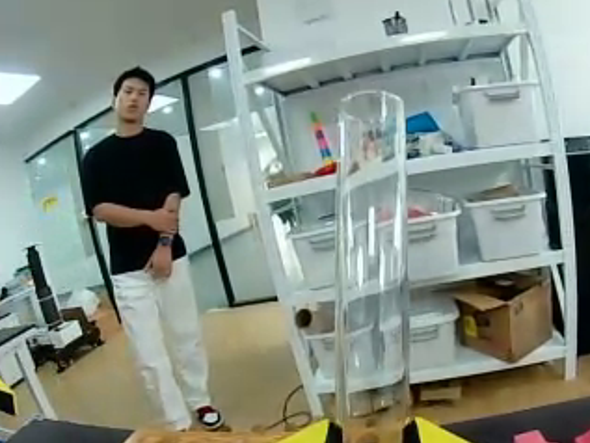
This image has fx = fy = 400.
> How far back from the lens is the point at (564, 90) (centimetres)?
Maybe 150.5 centimetres.
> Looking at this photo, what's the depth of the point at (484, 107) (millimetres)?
About 1237 millimetres from the camera.
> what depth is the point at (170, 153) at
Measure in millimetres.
I'd say 1766 millimetres.
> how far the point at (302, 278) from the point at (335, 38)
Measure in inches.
Estimated: 45.8 inches.
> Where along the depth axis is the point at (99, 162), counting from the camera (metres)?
Looks like 1.555 metres.
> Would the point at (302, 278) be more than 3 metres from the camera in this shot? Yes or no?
No
